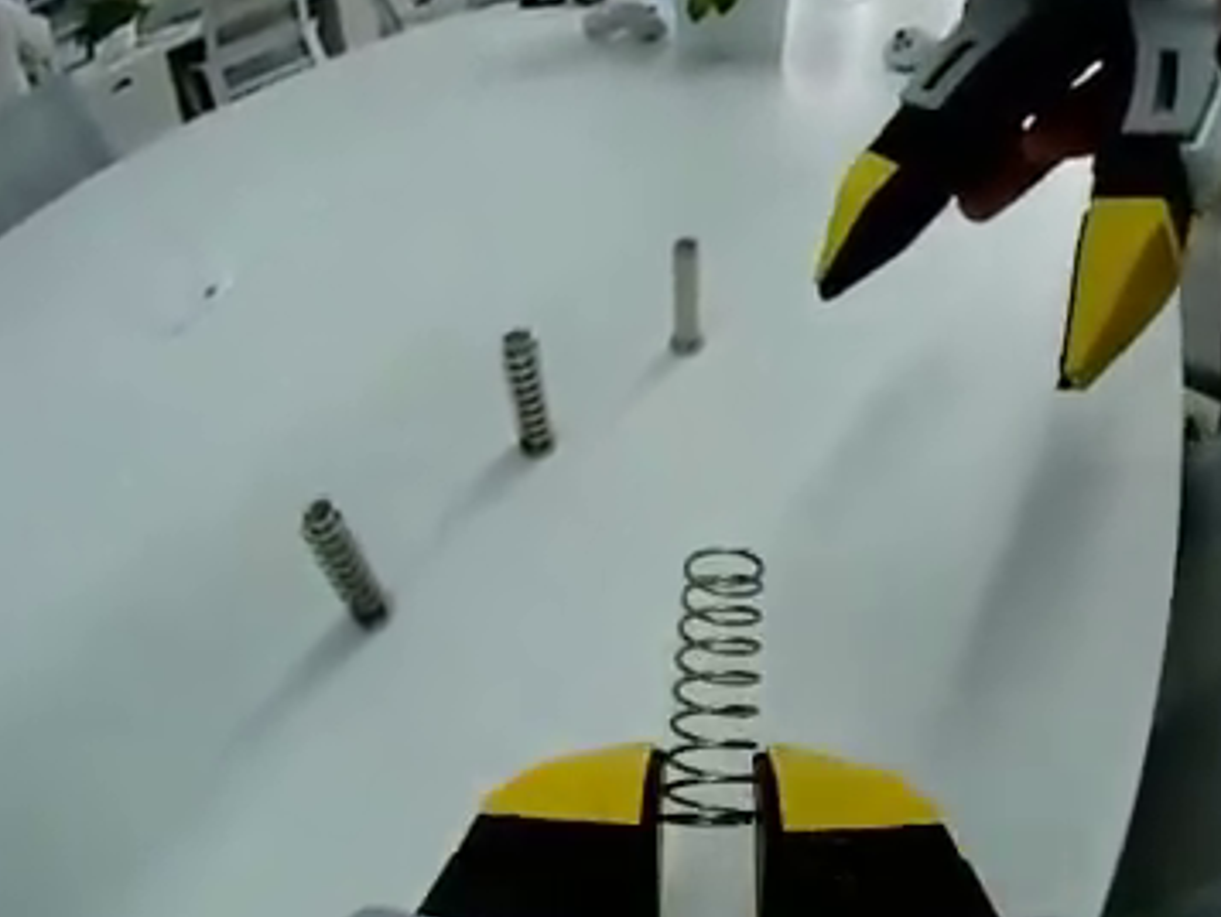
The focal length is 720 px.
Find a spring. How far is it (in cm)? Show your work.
Location: (719, 627)
Edges: (676, 685), (758, 689)
Apparent size = sqrt((758 - 676)^2 + (689 - 685)^2) = 82 px
Physical size: about 2.7 cm
Distance = focal length * physical size / apparent size = 720 * 2.7 / 82 = 23.7 cm
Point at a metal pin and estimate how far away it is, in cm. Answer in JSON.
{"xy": [323, 525], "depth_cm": 20.2}
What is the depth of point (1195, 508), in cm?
29.1
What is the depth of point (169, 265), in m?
0.455
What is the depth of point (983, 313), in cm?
39.9
